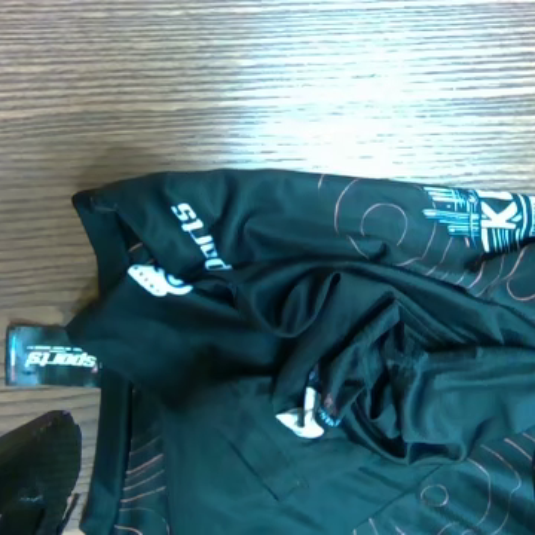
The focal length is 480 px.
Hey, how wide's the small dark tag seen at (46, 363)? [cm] 4.1 cm.
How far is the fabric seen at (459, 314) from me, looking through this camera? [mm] 249 mm.
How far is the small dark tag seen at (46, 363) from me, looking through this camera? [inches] 9.3 in.
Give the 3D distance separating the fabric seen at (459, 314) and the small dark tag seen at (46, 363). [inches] 8.2 in.
